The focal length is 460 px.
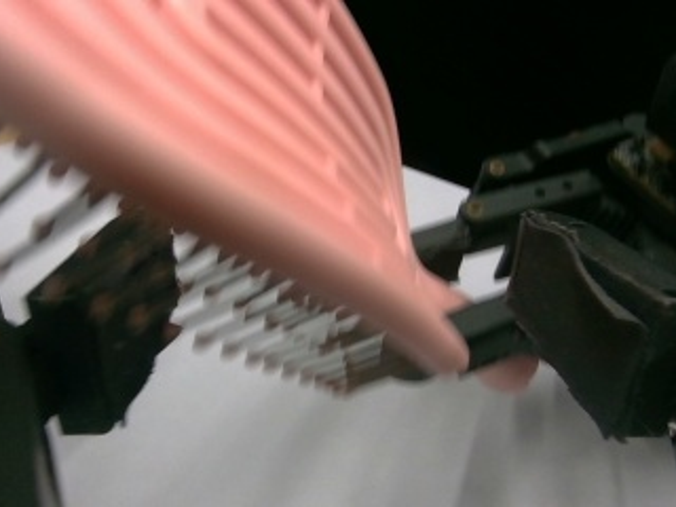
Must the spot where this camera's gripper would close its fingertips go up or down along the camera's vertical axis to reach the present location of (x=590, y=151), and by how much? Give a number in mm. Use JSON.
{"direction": "up", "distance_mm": 39}

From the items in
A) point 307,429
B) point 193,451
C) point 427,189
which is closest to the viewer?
point 193,451

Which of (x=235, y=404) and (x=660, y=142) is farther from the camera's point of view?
(x=235, y=404)

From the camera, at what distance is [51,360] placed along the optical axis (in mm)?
68

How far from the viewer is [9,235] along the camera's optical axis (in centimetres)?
27.2

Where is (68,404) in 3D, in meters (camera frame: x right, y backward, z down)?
(-0.043, -0.071, 0.024)

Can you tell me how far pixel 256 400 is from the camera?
0.717ft

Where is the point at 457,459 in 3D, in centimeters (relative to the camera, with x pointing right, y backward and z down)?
(5.6, -21.8, 9.7)

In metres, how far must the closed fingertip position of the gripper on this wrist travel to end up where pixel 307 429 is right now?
0.130

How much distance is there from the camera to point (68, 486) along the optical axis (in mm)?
168

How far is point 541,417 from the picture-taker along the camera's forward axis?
25.0 cm

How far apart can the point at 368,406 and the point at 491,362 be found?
0.349ft

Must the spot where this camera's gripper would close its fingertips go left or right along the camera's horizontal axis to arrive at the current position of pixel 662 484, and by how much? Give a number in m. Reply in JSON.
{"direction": "right", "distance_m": 0.154}

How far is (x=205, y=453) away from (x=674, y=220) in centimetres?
19.1

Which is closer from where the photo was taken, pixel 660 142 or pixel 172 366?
pixel 660 142

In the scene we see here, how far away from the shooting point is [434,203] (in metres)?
0.433

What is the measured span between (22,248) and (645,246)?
0.310m

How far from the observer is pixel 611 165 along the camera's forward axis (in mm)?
164

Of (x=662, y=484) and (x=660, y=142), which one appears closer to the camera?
(x=660, y=142)

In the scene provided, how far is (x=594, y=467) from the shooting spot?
231 mm

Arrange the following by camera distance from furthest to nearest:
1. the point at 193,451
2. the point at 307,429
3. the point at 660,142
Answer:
the point at 307,429 → the point at 193,451 → the point at 660,142

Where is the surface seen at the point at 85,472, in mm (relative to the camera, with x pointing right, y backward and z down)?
(-99, -174, 86)

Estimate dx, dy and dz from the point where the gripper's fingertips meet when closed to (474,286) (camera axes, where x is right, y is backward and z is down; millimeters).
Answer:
(94, -223, 21)

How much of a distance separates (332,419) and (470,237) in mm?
113

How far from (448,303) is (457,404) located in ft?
0.450

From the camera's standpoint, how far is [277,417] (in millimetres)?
214

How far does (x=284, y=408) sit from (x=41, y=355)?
6.40 inches
